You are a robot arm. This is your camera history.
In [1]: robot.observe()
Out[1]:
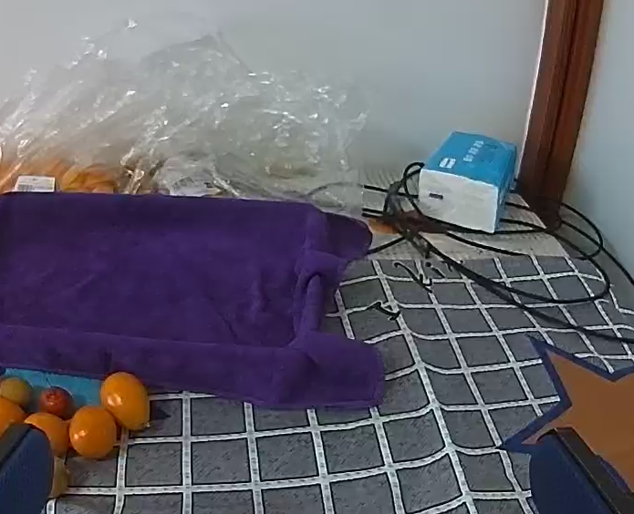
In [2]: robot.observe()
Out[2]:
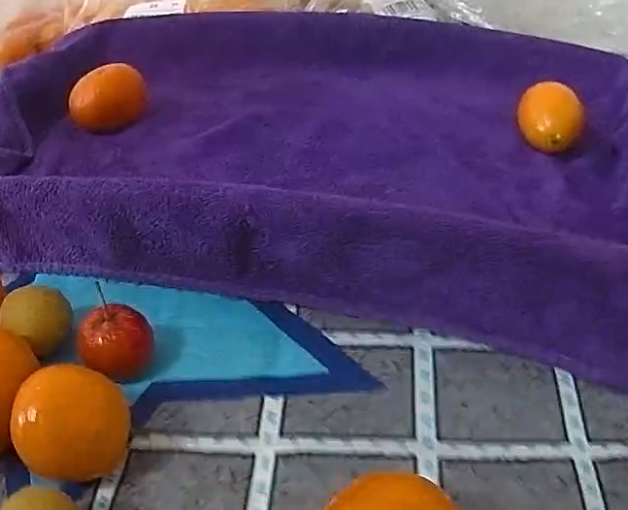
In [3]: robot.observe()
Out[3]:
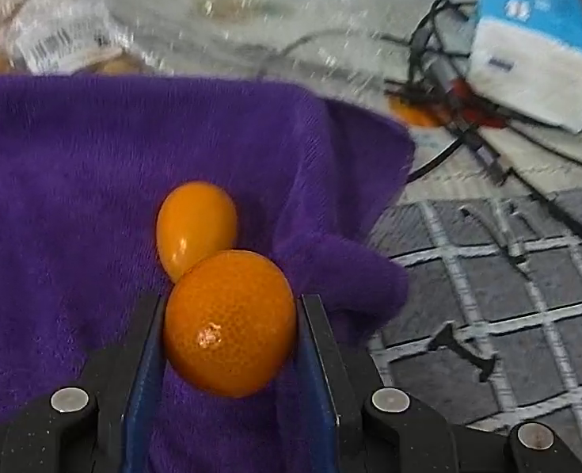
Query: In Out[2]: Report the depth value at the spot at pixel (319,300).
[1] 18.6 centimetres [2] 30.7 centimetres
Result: 1
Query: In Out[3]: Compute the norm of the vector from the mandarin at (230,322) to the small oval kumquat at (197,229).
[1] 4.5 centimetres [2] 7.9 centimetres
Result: 2
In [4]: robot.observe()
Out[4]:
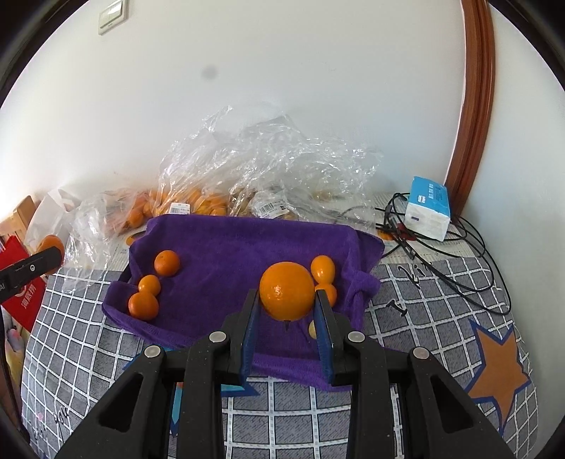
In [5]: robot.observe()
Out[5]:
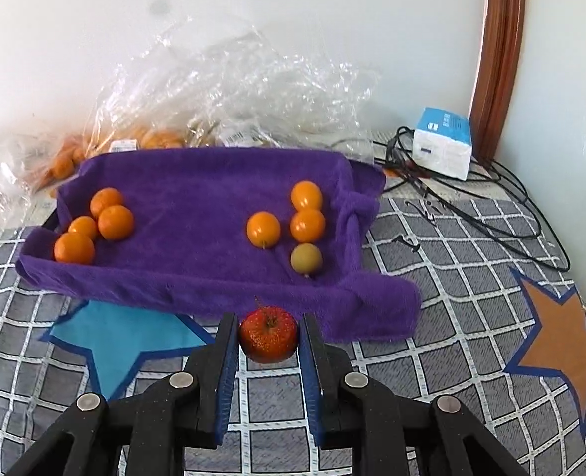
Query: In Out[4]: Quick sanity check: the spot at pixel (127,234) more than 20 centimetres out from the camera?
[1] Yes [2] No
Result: 1
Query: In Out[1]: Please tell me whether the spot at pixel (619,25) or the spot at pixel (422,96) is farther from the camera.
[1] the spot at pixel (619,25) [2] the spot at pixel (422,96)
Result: 2
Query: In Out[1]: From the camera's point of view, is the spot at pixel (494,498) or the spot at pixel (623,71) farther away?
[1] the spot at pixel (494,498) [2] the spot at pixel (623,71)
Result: 2
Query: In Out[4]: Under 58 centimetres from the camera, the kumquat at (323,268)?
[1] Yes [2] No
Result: 1
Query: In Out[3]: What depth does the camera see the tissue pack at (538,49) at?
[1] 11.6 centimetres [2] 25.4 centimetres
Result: 2
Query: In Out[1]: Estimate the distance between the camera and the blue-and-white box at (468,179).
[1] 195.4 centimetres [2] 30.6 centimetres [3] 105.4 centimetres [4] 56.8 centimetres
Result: 4
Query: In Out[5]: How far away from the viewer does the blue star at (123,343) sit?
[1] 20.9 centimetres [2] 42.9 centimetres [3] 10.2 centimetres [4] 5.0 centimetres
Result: 1
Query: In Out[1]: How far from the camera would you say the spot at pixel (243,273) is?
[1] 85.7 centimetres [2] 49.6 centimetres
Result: 2
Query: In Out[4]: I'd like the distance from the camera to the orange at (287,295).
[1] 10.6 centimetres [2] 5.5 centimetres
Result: 1
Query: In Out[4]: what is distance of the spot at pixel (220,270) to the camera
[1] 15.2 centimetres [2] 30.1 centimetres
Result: 2
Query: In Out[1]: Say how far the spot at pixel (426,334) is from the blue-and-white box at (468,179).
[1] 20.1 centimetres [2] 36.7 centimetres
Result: 1
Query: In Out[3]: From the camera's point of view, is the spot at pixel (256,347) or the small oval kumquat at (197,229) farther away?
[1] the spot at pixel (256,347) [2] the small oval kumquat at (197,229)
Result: 2
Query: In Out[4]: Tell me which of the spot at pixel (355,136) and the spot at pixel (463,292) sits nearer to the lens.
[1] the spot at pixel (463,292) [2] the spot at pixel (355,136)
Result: 1
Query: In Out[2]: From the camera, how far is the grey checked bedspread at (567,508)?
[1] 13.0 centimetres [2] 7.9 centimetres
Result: 1
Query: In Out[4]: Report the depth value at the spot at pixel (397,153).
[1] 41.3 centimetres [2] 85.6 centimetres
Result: 1
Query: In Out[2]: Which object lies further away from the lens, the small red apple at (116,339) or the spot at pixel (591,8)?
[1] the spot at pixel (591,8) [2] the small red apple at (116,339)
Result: 1
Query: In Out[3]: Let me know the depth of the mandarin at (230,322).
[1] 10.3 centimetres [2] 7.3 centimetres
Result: 1
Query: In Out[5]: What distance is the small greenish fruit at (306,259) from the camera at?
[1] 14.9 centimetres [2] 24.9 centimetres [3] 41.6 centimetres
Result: 2
